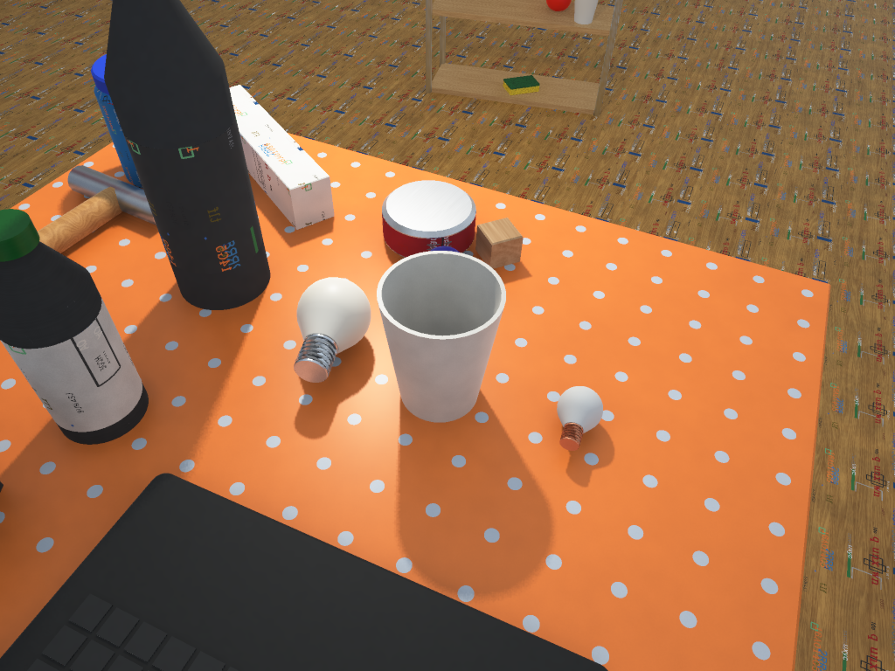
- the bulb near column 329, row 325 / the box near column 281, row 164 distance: 0.22 m
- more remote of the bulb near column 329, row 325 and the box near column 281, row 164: The box
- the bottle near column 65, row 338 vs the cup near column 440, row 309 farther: The cup
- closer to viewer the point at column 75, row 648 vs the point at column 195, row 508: The point at column 75, row 648
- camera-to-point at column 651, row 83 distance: 2.28 m
